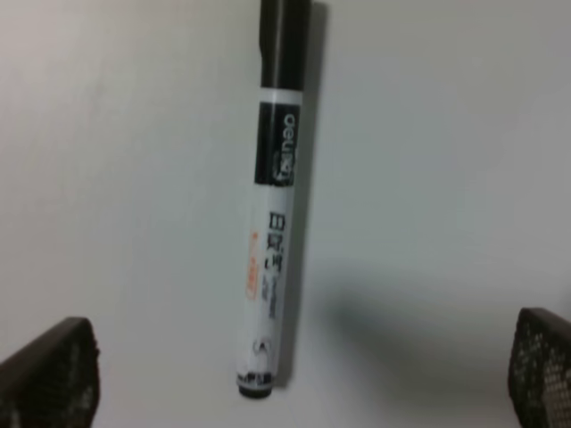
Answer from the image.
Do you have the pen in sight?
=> yes
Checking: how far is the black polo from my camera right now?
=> no black polo visible
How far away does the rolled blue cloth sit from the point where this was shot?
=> no rolled blue cloth in view
